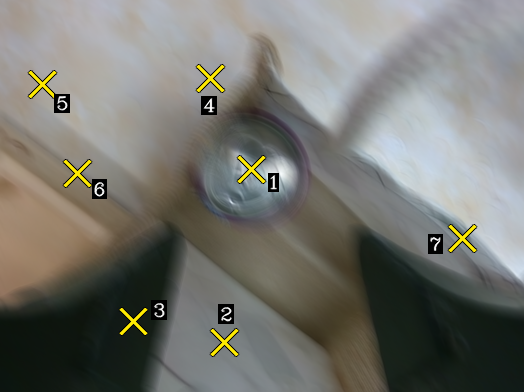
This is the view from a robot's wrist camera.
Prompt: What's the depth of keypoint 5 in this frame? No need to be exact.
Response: Around 10 in

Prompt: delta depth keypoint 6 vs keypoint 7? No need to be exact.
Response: Around 5 in

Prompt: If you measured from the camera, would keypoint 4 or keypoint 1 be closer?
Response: Keypoint 1

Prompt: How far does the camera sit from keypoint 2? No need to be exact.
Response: Around 8 in

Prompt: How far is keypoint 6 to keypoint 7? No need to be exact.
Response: Around 11 in

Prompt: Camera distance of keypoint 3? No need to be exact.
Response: Around 4 in

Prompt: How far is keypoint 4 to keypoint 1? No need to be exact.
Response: Around 6 in

